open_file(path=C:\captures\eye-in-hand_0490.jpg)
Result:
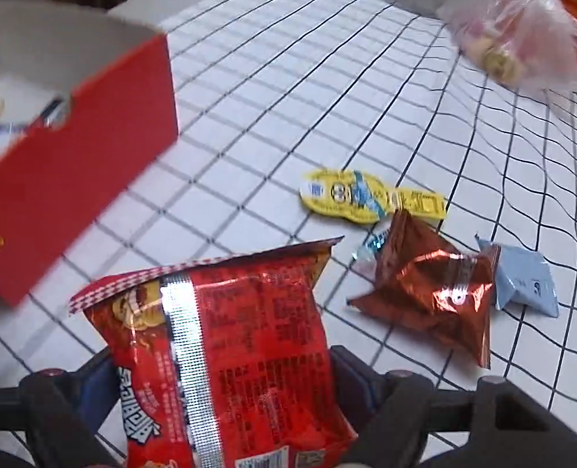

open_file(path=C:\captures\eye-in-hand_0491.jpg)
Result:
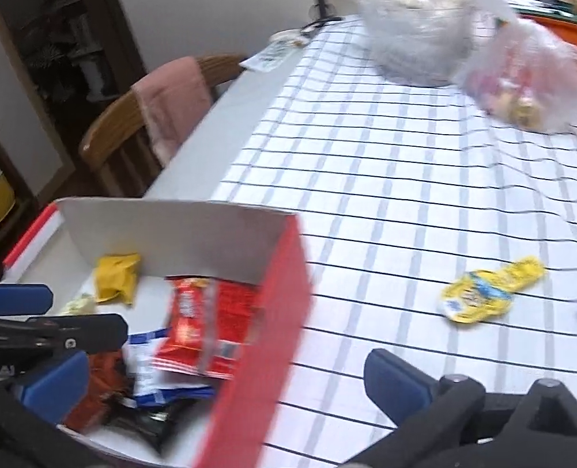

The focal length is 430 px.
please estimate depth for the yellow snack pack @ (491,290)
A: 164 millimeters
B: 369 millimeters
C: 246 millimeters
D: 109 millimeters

B

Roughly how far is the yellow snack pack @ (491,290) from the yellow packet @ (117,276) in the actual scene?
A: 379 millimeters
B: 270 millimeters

A

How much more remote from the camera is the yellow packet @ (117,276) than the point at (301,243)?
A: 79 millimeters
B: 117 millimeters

A

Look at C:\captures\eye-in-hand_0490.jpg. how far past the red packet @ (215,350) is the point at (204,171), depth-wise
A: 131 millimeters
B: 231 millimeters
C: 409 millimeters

B

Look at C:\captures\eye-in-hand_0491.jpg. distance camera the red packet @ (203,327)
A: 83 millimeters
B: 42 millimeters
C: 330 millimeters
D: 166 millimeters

C

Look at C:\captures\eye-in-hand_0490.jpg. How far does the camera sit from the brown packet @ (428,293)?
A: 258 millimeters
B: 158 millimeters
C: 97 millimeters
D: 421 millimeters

A

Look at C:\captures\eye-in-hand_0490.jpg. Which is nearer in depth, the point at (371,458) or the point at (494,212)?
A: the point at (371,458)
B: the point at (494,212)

A

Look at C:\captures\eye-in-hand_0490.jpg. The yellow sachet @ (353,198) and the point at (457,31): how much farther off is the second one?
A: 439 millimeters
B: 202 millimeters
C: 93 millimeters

B

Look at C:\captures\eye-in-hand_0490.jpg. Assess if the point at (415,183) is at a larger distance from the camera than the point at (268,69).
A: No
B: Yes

A

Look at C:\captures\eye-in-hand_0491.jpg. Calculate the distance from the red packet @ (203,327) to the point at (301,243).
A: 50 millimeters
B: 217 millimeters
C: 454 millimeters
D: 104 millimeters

D

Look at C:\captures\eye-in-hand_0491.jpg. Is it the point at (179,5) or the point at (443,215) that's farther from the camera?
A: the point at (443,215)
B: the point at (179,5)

B

